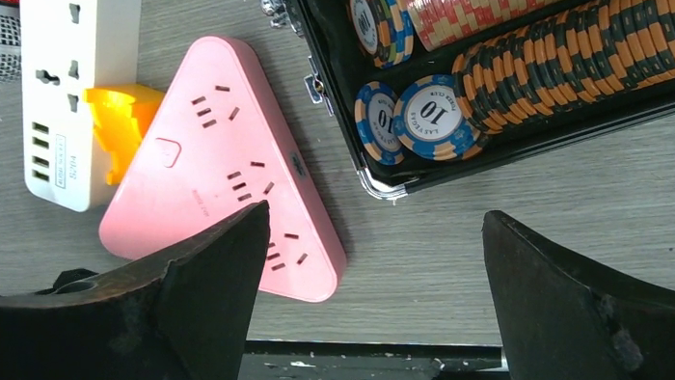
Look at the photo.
1. In this wrist photo, which way must the yellow plug be shifted sideways to sit at the horizontal centre?
a) left
b) right
b
2. Which side should the pink triangular power strip be moved toward, right or left in this photo, to come in line with the gripper?
a) right
b) left
a
3. Would the fingertips move past the pink triangular power strip with the gripper advancing 100 millimetres?
a) No
b) Yes
b
